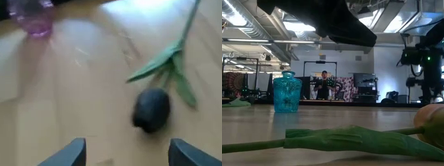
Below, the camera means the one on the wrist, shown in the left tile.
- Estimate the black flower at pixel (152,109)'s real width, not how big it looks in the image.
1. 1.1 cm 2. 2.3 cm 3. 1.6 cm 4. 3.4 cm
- 4
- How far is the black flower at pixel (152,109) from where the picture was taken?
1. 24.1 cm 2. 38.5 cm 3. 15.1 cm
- 1
